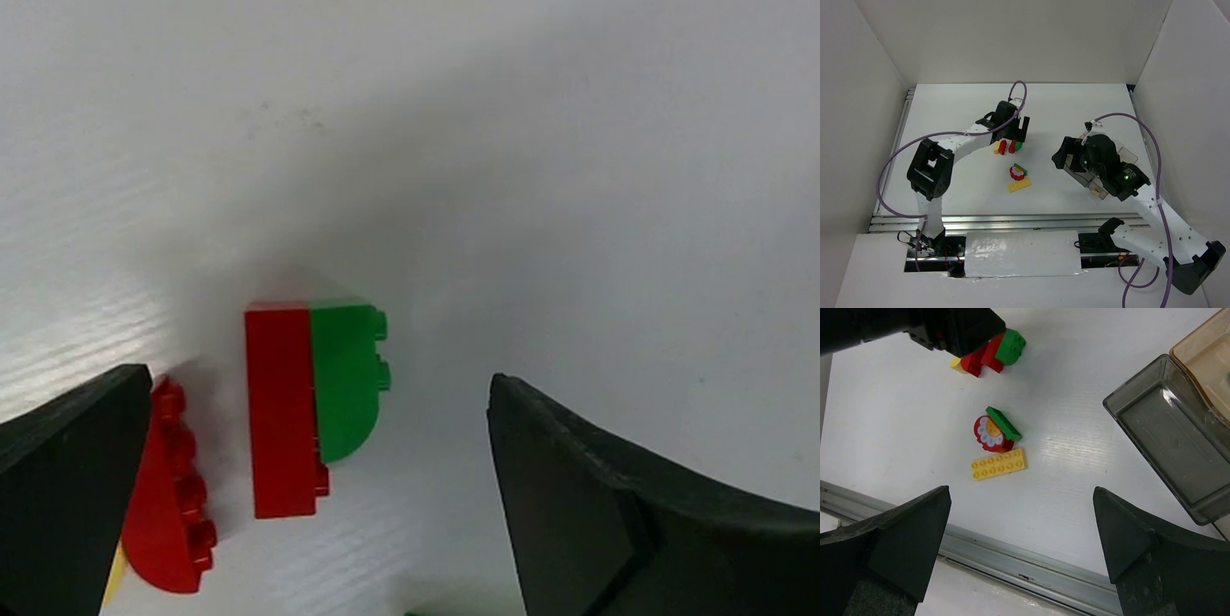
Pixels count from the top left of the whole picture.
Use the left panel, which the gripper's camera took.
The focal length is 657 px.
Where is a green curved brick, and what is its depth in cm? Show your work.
Location: (350, 374)
Endpoints: (347, 303), (356, 449)
Size in pixels = √((356 - 347)² + (449 - 303)²) = 146 px
Actual size ≈ 4.5 cm
Distance from the camera = focal length · actual size / size in pixels = 657 · 4.5 / 146 = 20.2 cm
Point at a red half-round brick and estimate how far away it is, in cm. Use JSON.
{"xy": [167, 491], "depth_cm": 19.5}
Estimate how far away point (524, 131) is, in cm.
22.7
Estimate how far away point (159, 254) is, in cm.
21.9
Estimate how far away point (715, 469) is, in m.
0.245
